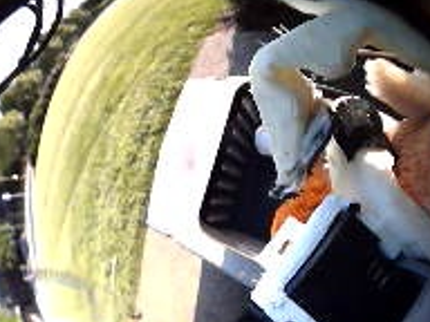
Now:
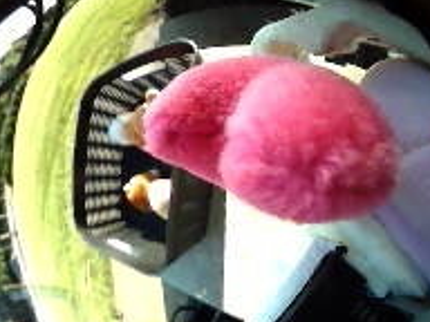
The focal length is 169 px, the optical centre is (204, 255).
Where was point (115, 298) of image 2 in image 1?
[137, 297]
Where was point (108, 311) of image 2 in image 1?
[125, 310]
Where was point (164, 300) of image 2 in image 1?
[196, 307]
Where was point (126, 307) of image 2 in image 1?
[146, 307]
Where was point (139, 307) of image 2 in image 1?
[160, 308]
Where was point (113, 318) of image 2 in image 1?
[128, 317]
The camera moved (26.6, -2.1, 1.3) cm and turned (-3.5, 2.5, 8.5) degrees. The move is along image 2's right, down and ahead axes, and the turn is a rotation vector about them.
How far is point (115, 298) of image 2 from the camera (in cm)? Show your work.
In image 1: (137, 297)
Lens distortion: too large to triangulate
Estimated depth ≈ 182.2 cm
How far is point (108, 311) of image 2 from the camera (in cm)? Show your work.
In image 1: (125, 310)
Lens distortion: too large to triangulate
Estimated depth ≈ 202.6 cm
